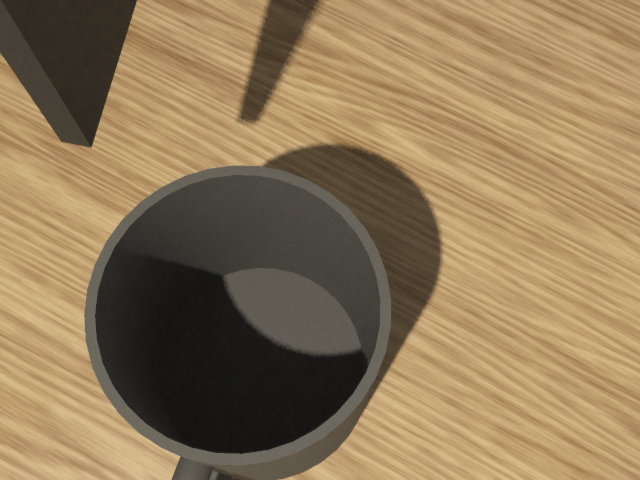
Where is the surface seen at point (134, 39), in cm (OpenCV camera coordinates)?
(-8.1, -8.8, 38.8)

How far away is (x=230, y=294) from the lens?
34.9 cm

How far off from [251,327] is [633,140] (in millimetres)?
178

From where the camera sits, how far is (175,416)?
1.100 feet

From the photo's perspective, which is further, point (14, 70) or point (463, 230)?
point (463, 230)

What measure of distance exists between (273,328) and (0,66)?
0.548ft

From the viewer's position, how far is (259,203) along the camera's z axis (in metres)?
0.28

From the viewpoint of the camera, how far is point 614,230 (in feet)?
1.19

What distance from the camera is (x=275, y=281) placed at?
1.152 ft

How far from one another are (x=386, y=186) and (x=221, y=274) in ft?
0.25

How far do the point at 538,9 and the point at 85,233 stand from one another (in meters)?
0.22

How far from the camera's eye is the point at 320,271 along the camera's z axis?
0.33 metres

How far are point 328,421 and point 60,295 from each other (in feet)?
0.53

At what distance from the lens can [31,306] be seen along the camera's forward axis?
352 mm

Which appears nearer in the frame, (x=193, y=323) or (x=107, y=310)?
(x=107, y=310)

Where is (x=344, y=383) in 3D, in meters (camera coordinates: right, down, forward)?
(0.009, 0.055, 0.339)

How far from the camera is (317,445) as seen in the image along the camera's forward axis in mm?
248

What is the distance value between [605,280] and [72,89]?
23.4cm

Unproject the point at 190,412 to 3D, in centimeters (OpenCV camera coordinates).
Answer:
(-4.9, 6.5, 33.6)

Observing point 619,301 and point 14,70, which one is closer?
point 14,70

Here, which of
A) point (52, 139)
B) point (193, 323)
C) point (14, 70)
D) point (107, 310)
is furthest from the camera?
point (52, 139)

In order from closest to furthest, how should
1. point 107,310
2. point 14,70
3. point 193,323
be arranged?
point 14,70 < point 107,310 < point 193,323

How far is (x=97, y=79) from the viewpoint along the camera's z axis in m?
0.22
